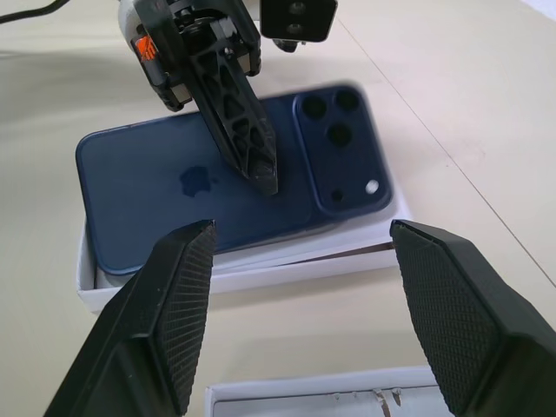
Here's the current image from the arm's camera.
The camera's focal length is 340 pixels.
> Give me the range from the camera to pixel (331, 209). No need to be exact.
7 in
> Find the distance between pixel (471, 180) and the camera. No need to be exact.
10 in
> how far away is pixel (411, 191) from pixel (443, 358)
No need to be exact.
7 in
